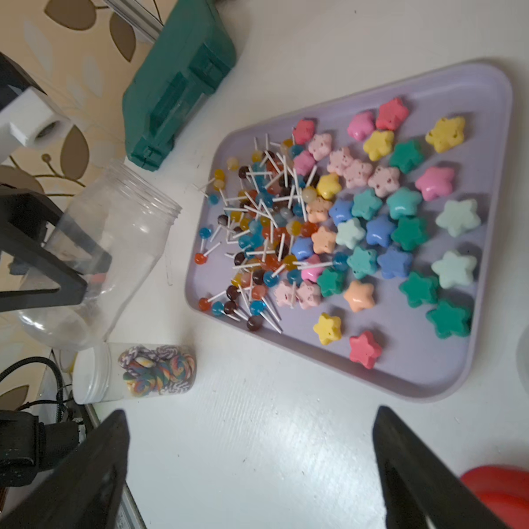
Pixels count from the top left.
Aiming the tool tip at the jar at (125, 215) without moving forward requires 9cm left and 1cm up.
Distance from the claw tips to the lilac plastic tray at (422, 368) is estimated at 16cm.
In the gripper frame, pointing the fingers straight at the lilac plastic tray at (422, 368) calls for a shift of 12cm right and 6cm down.
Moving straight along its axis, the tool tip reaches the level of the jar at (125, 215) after 15cm.
